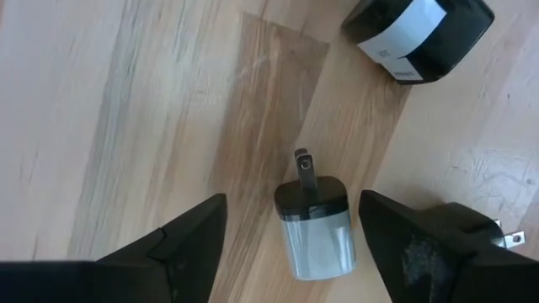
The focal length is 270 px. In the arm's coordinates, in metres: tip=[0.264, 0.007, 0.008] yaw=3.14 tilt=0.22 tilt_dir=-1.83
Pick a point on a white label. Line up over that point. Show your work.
White label: at (392, 45)
Where the gripper would land: (296, 201)
Gap right in the picture: about 0.034 m
Gap up in the picture: about 0.059 m
Picture right, in the arm's axes = (cos(yaw), sin(yaw)) = (cos(3.14), sin(3.14)) = (-1.000, 0.002)
Picture up, in the arm's axes = (-sin(yaw), cos(yaw)) = (-0.002, -1.000)
Move = gap right * picture right + gap up * picture up = 0.034 * (-1.000, 0.002) + 0.059 * (-0.002, -1.000) = (-0.034, -0.059) m
Target = tip + move = (0.264, 0.007) + (-0.034, -0.059) = (0.230, -0.052) m
Length of the move = sqrt((-0.034)^2 + (-0.059)^2) = 0.068 m
Lined up before the move (within 0.02 m)? 0.068 >= 0.02, so no
